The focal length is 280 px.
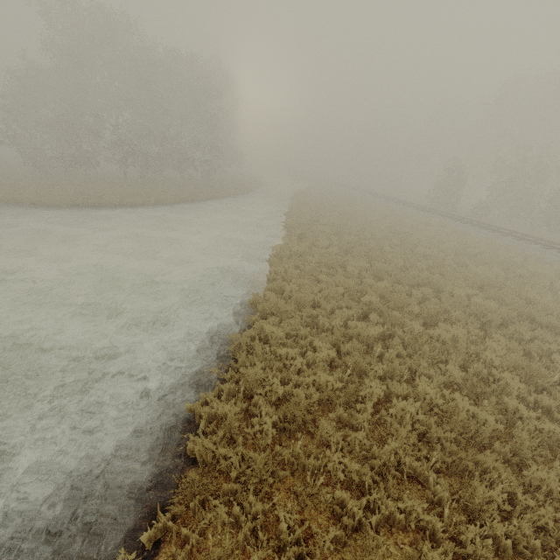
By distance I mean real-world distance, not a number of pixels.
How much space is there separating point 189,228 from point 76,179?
65.9ft

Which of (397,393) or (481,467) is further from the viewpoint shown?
(397,393)

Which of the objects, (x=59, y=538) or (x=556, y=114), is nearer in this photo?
(x=59, y=538)

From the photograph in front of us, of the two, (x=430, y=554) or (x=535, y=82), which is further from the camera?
(x=535, y=82)

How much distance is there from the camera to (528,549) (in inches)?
152

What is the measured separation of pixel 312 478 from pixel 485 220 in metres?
31.8

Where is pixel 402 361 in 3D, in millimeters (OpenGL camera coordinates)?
(3181, -2117, -7246)

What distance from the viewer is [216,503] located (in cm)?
383

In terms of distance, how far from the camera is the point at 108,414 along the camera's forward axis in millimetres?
5594

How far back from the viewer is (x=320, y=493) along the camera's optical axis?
4.25 metres

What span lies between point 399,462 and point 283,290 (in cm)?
660

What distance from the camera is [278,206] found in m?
29.5

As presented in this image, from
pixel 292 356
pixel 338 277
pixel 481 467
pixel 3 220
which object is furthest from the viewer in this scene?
pixel 3 220

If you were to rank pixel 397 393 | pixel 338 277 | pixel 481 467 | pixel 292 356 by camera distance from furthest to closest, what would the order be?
pixel 338 277
pixel 292 356
pixel 397 393
pixel 481 467

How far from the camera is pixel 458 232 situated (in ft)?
72.8

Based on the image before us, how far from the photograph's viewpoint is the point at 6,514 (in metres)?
4.00

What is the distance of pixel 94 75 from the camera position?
30.5 meters

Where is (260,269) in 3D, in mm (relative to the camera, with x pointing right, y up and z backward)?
(-913, 507, -12984)

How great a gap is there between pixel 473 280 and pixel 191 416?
12338mm

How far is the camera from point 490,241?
65.1 ft

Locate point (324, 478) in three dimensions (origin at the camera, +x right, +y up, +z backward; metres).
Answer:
(0.73, -3.28, -4.63)
